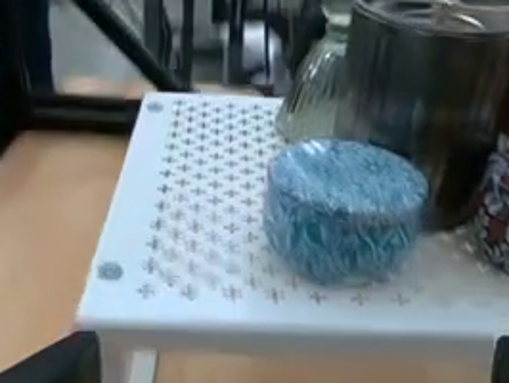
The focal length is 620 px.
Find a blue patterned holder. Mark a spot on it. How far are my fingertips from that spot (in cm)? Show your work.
Where the fingertips would meet: pixel (305, 365), depth ~ 10.9 cm
Blue patterned holder: pixel (345, 190), depth ~ 22.7 cm
Ahead = object depth - fingertip depth = 22.7 - 10.9 = 11.8 cm
Right of the fingertips ~ 2.6 cm
Down from the fingertips ~ -4.4 cm
Total distance = sqrt(ahead**2 + right**2 + down**2) = sqrt(11.8**2 + 2.6**2 + (-4.4)**2) = 12.9 cm
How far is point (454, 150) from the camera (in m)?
0.26
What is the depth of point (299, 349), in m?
0.22
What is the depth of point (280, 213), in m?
0.23
